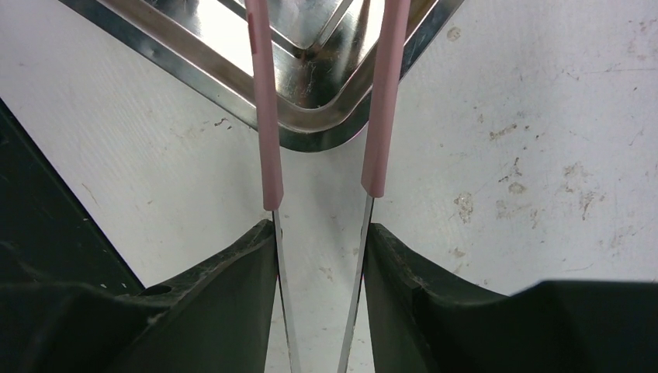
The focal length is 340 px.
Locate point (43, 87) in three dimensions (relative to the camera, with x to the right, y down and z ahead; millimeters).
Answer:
(-153, -53, 180)

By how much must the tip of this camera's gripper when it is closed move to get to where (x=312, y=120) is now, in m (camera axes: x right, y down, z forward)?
(-0.005, -0.054, 0.033)

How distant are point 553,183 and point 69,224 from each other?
12.04 inches

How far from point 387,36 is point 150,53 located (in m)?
0.120

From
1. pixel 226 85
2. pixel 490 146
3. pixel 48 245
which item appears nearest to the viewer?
pixel 226 85

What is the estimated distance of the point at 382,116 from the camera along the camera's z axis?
11.3cm

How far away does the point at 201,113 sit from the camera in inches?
7.32

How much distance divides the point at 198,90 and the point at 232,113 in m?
0.020

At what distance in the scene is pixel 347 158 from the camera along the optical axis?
196mm

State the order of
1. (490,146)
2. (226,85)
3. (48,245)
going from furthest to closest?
(48,245), (490,146), (226,85)

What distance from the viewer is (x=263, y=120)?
0.116 m

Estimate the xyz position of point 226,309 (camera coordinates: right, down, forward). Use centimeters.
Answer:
(-2.1, 2.6, 7.0)

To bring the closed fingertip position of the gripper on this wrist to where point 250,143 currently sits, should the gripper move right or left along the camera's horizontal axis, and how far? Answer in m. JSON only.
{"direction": "left", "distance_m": 0.041}

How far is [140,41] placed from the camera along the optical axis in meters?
0.161

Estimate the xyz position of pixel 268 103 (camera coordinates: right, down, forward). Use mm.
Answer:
(-20, -28, 115)

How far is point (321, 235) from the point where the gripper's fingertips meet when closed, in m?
0.071

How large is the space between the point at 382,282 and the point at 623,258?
226 mm

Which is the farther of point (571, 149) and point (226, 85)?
point (571, 149)

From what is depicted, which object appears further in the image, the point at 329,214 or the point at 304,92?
the point at 329,214

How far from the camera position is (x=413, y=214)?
212 millimetres

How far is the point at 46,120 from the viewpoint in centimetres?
18.8

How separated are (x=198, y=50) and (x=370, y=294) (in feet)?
0.467

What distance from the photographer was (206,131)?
190 mm

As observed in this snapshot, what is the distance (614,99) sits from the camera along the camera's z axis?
7.10 inches

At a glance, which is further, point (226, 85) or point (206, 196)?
point (206, 196)

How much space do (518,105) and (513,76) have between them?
0.016m

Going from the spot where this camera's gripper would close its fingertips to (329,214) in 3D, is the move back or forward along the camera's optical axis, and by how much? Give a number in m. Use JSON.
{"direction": "forward", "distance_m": 0.063}
